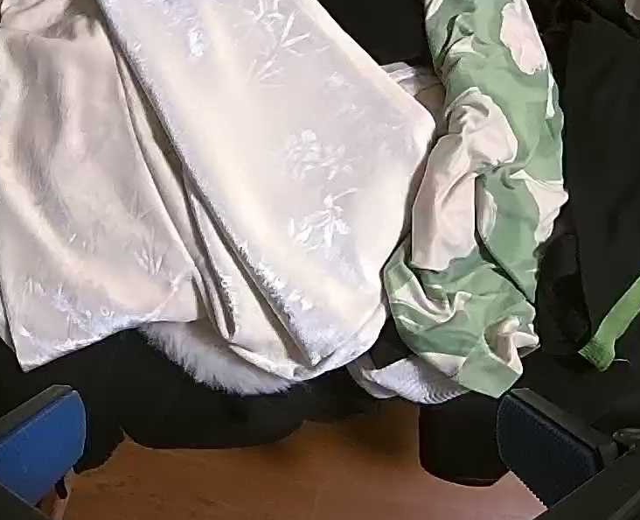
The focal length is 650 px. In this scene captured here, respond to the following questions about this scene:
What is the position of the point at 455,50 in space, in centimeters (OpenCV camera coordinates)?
(10.7, -16.3, 48.6)

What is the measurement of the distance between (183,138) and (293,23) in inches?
4.92

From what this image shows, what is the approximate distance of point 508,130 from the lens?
1.627ft

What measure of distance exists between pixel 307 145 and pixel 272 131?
2.7cm

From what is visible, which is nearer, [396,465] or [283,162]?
[283,162]

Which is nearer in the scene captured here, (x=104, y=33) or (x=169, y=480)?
(x=104, y=33)

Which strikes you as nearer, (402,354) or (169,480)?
(402,354)

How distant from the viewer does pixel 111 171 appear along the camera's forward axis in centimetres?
46.3

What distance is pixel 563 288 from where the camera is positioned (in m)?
0.502

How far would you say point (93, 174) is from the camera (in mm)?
462

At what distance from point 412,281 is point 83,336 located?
243 mm

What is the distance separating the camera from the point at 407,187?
468 mm

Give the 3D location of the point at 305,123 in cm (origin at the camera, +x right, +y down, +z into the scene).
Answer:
(-1.0, -9.8, 46.7)

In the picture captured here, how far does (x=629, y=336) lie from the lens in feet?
1.794

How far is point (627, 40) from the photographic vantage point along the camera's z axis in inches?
21.92

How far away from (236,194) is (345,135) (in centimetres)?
9.1

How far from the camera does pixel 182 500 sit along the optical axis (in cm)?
93.4

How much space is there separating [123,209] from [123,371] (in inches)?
4.92

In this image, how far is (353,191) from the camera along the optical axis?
0.462 metres

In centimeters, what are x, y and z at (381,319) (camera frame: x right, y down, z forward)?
(4.3, 4.1, 45.7)

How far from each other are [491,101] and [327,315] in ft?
0.678
